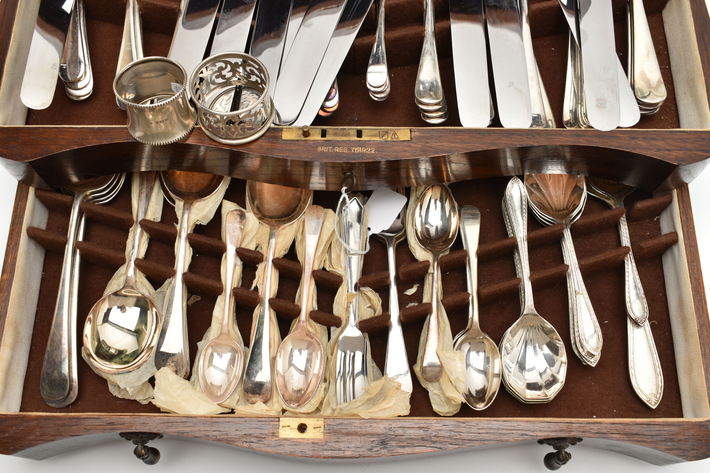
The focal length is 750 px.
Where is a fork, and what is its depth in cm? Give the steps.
Pixel: (351, 332)
Edges: (351, 400), (353, 196)
Size in the image = sqrt((353 - 351)**2 + (400 - 196)**2) = 204 px
Real size ~ 14.2 cm
Distance = focal length * real size / size in the image = 750 * 14.2 / 204 = 52.2 cm
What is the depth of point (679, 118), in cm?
56.8
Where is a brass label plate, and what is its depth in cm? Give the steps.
Pixel: (346, 135)
Edges: (281, 133), (410, 135)
Size in the image = sqrt((410 - 281)**2 + (135 - 133)**2) = 129 px
Real size ~ 9.0 cm
Distance = focal length * real size / size in the image = 750 * 9.0 / 129 = 52.3 cm
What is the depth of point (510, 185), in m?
0.563
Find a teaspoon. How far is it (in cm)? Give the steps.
Pixel: (529, 330)
Edges: (512, 179), (538, 400)
Size in the image = sqrt((538 - 512)**2 + (400 - 179)**2) = 223 px
Real size ~ 15.4 cm
Distance = focal length * real size / size in the image = 750 * 15.4 / 223 = 51.8 cm
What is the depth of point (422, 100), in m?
0.555
